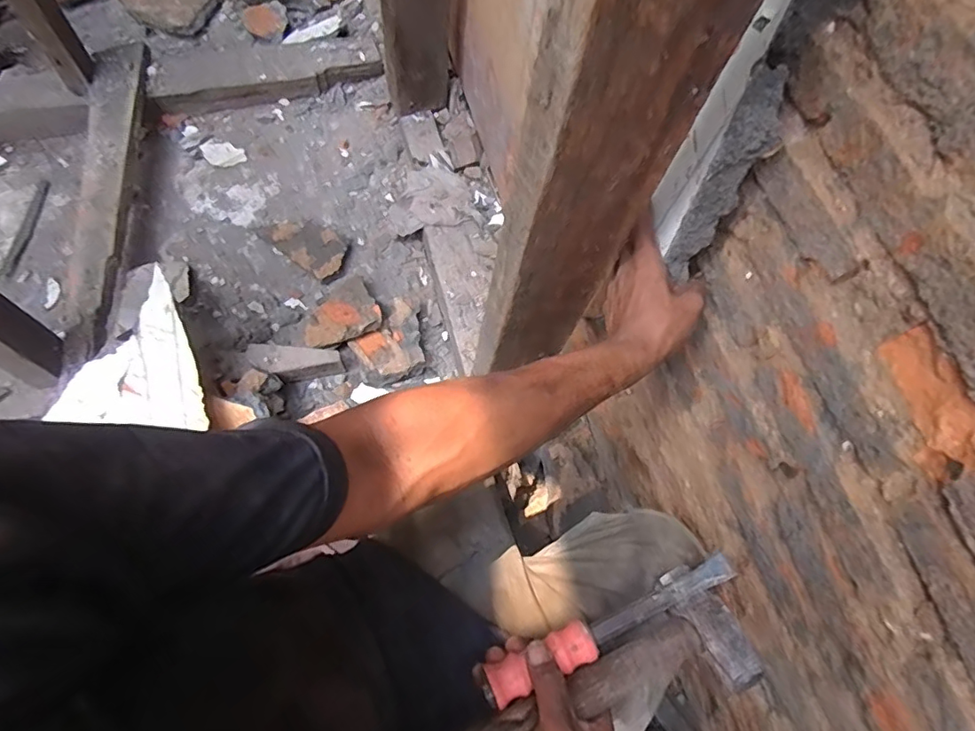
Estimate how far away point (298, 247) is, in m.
1.052
